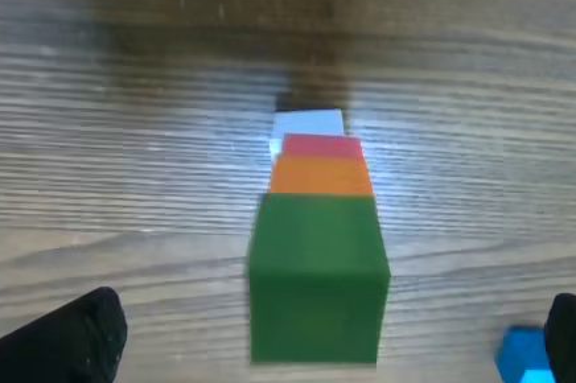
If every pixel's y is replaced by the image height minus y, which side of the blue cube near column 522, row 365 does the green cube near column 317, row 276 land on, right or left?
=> Left
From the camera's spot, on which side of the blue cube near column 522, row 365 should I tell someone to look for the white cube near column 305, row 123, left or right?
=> Left
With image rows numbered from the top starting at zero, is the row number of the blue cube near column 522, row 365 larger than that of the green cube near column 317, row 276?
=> Yes
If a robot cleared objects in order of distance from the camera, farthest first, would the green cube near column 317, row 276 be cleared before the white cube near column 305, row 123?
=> No
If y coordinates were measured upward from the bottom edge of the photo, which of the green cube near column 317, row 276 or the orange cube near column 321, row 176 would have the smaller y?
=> The green cube
